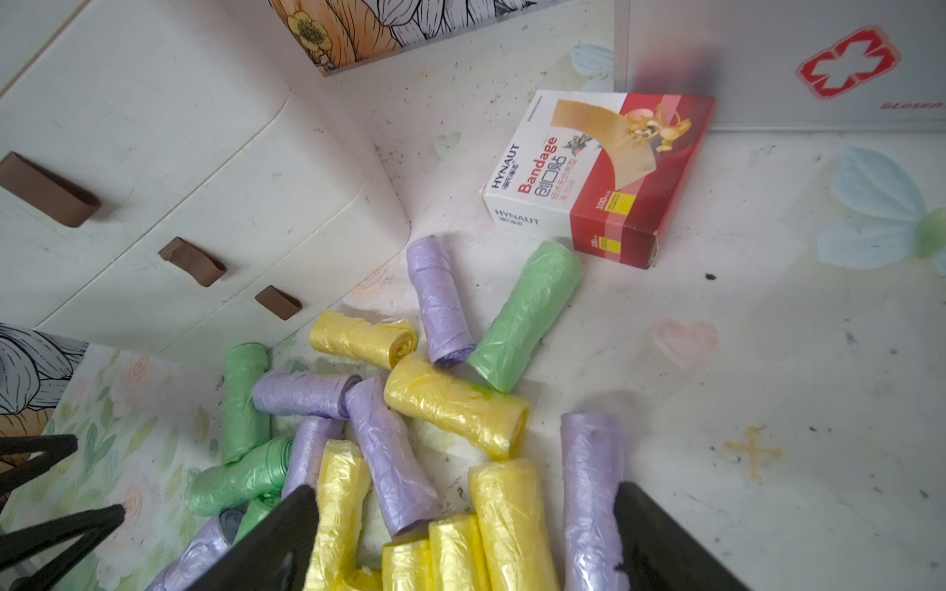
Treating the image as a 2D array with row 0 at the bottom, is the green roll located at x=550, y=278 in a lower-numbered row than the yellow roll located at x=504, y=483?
no

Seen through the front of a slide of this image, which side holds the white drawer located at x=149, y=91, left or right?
left

